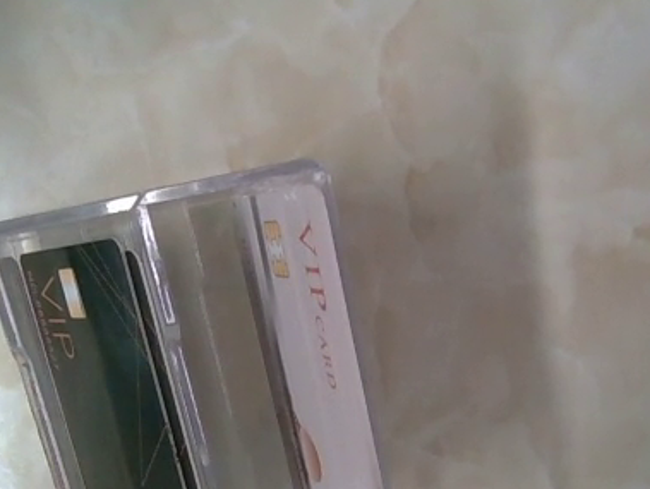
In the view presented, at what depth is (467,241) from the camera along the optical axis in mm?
177

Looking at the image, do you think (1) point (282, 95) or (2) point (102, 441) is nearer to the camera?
(2) point (102, 441)

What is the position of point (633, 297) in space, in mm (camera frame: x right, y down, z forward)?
(85, 15, 178)

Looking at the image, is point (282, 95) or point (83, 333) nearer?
point (83, 333)

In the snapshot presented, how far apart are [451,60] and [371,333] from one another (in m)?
0.074

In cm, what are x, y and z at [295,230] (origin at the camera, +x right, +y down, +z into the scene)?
(-0.5, -0.2, 12.3)

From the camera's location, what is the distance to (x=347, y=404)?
4.74 inches

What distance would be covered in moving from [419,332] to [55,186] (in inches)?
3.92

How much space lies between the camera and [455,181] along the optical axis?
0.176 meters

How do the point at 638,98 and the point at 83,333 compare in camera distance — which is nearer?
the point at 83,333

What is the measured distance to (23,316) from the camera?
16.8 cm

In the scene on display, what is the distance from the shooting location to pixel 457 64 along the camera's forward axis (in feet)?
0.568

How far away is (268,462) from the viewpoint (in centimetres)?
18.2

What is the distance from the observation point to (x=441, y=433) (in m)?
0.182

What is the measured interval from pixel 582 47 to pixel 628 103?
19 millimetres

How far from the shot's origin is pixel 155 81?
17.4 cm

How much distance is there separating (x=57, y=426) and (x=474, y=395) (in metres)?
0.107

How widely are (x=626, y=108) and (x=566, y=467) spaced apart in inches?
3.95

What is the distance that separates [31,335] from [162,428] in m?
0.053

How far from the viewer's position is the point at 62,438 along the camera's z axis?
17.0 centimetres

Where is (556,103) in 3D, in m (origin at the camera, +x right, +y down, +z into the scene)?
(0.061, -0.037, 0.174)
